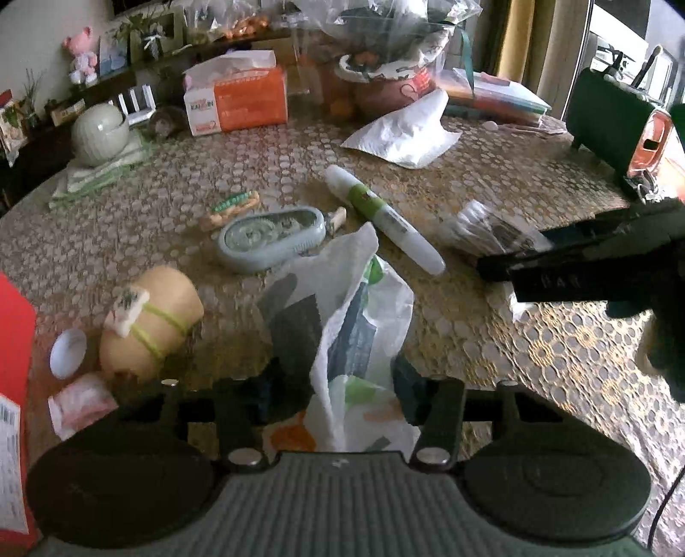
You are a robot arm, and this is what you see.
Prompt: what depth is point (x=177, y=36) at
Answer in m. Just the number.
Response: 1.124

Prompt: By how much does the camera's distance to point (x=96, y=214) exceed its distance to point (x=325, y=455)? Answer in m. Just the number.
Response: 0.214

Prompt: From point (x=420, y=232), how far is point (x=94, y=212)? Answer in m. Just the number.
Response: 0.343

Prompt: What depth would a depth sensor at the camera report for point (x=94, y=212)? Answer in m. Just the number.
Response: 0.276

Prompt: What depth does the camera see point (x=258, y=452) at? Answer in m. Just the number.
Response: 0.060

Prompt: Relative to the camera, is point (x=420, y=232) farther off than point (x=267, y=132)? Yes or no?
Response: no

